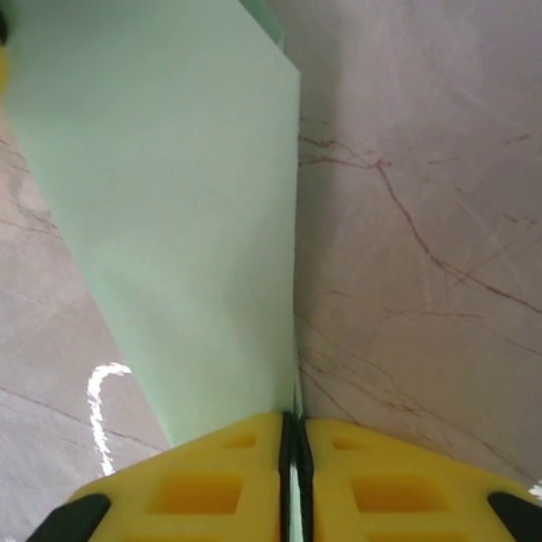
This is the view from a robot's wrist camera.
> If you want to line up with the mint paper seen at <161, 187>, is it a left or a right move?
Left
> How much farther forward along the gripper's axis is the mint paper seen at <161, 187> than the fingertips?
0.7 cm
